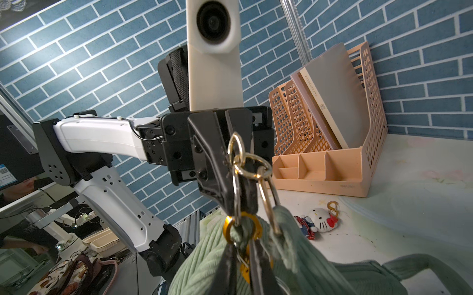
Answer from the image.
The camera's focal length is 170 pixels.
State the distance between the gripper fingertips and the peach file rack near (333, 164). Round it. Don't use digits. Forty-three centimetres
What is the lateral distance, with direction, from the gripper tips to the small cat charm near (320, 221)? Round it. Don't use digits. Seventeen centimetres right
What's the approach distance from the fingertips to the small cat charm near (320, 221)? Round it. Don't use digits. Twenty centimetres
